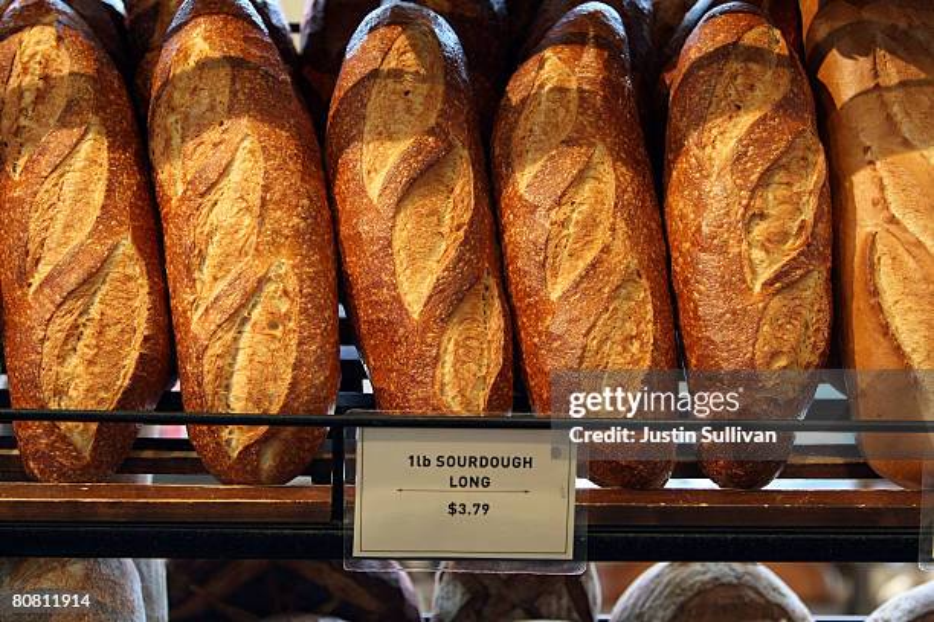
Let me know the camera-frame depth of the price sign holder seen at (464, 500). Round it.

84 centimeters

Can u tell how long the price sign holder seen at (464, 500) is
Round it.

12 centimeters

